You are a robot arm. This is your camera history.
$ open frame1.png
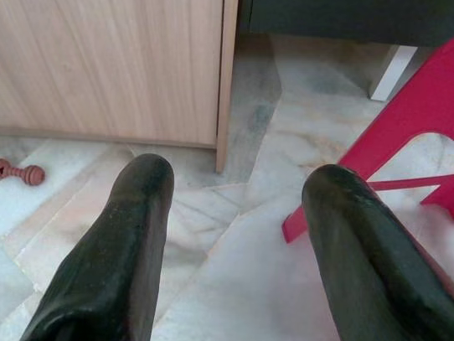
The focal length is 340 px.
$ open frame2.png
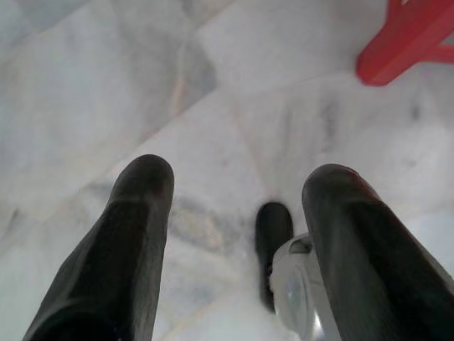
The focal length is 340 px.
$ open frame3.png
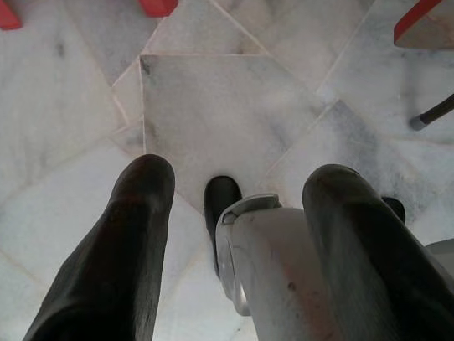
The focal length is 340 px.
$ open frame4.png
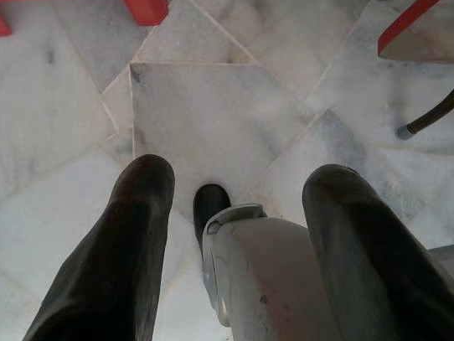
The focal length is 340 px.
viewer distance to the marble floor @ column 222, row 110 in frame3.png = 64 centimetres
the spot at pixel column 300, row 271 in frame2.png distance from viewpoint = 28 centimetres
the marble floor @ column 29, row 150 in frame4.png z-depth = 62 centimetres
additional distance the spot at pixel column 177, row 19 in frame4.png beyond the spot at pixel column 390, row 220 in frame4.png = 57 centimetres
